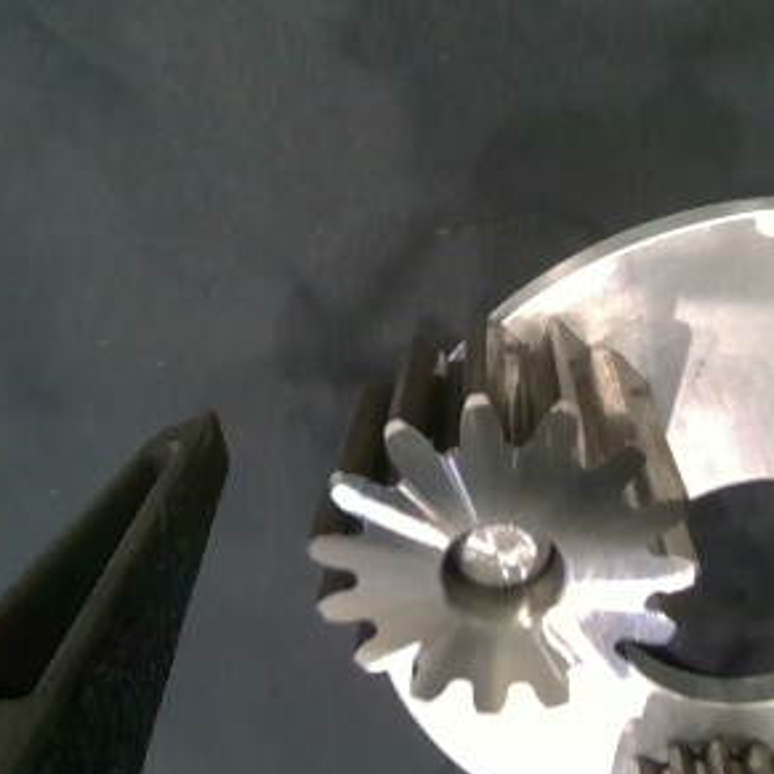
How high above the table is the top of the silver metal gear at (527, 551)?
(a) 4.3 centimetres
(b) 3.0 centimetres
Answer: (a)
